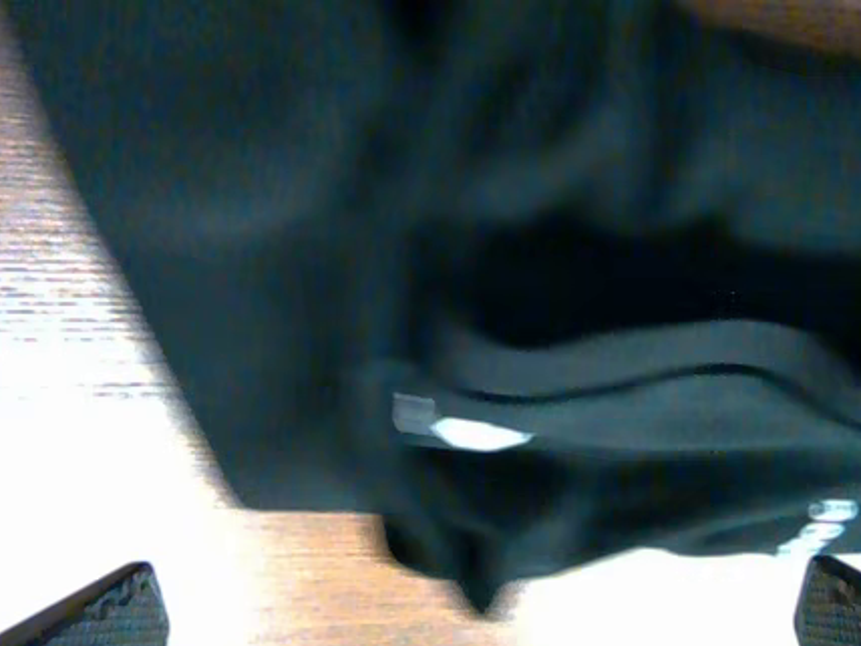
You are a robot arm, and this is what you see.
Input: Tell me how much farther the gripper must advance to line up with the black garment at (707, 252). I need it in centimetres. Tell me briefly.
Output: Around 9.8 cm to go.
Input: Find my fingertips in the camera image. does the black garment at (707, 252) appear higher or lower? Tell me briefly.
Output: In the camera image, the black garment at (707, 252) appears higher than the fingertips.
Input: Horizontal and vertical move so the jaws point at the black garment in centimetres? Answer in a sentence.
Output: The offset is 5.9 cm right and 2.2 cm up.
